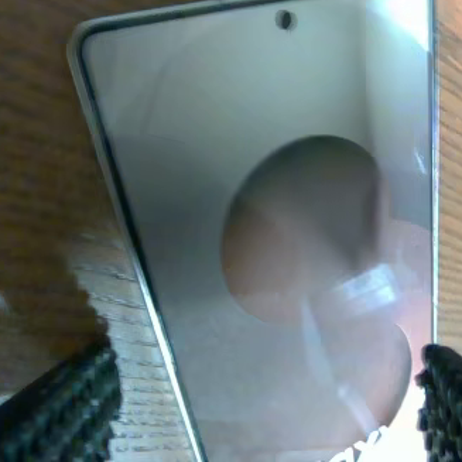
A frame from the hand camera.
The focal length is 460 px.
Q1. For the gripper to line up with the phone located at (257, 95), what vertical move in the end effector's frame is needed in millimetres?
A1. Up 53 mm

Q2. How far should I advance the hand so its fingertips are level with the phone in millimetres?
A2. 20 mm

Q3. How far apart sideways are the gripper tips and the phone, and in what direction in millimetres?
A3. Left 3 mm

